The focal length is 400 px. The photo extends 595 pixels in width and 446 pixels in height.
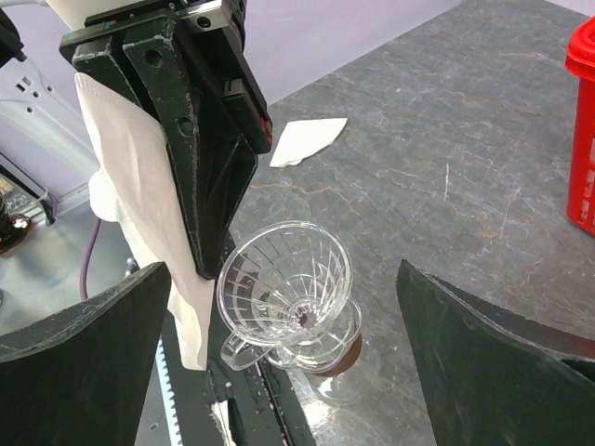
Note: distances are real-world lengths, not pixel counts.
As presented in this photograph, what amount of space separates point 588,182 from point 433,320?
39.6 centimetres

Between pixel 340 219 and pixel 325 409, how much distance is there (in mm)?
256

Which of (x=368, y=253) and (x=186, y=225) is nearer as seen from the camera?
(x=186, y=225)

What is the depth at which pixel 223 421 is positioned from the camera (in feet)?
1.493

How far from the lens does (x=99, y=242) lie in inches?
27.80

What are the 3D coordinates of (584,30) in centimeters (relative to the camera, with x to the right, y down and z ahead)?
(22.4, -15.1, 31.6)

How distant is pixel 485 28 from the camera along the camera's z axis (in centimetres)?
74.6

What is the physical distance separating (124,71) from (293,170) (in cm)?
50.3

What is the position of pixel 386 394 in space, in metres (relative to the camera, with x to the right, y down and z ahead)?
(0.094, 0.183, 0.428)

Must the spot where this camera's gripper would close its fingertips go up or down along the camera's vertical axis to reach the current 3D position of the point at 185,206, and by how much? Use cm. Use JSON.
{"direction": "up", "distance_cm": 2.6}

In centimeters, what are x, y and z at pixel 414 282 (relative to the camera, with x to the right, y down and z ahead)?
(3.8, 1.9, 13.2)

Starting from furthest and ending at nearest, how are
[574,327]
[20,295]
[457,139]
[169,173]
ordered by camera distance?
[20,295] > [457,139] > [574,327] > [169,173]

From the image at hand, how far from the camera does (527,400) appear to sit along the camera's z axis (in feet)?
0.233

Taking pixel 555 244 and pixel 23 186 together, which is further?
pixel 23 186

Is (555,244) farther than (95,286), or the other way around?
(95,286)

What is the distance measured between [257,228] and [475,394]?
1.776ft

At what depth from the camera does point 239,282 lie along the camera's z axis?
1.072 ft

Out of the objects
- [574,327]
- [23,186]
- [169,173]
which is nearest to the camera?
[169,173]

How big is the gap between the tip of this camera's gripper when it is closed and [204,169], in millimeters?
87

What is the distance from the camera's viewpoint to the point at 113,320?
10.1 centimetres

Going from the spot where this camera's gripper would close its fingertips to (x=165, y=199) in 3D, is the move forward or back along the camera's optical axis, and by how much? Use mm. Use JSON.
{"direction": "forward", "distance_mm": 39}

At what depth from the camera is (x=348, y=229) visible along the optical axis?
0.570 meters

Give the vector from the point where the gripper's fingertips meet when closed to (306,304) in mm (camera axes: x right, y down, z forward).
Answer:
(14, 55, 211)

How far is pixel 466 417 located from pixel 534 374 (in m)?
0.033

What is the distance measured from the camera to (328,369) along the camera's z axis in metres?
0.329

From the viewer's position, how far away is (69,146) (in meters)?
0.452

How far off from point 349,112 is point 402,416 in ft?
1.641
